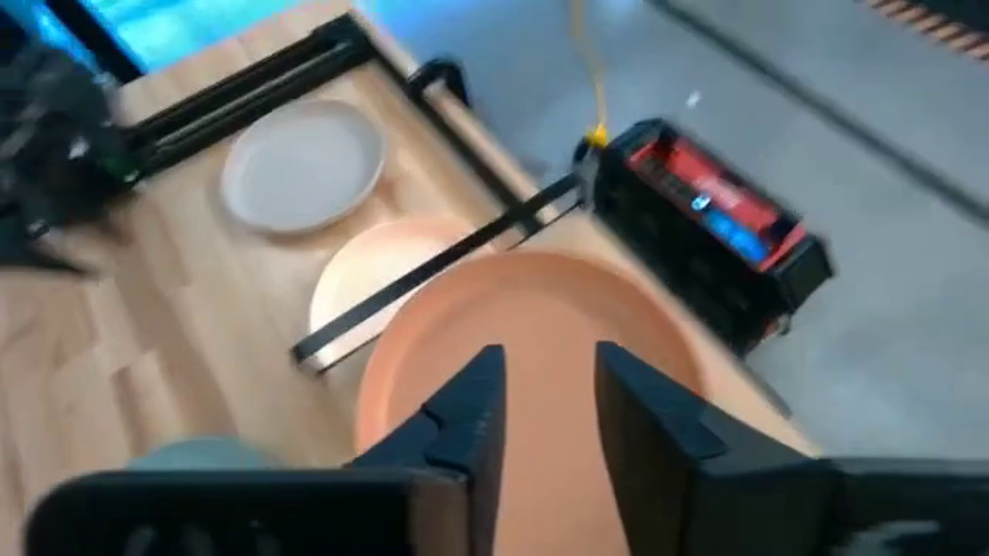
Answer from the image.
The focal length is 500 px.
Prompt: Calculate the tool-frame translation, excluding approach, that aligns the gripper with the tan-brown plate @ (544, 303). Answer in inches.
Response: 0.5 right, 2.7 down

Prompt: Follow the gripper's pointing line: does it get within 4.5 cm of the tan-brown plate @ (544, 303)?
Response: nope

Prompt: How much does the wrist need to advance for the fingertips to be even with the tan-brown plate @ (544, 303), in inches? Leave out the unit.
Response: 7.6

